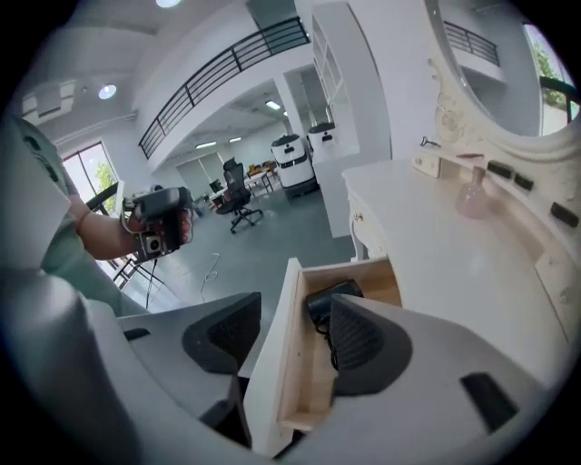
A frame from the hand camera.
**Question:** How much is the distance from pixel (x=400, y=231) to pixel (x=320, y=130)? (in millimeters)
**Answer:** That's roughly 2281 mm.

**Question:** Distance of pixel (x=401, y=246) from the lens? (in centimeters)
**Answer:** Approximately 21.2 cm.

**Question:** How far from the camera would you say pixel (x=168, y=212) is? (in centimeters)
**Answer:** It's 15.6 cm away.

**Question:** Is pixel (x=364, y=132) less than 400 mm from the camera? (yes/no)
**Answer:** no

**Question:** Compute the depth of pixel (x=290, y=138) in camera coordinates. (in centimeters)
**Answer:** Roughly 210.3 cm from the viewpoint.

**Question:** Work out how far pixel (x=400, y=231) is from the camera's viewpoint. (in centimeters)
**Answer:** Pixel (x=400, y=231) sits about 23.9 cm away.

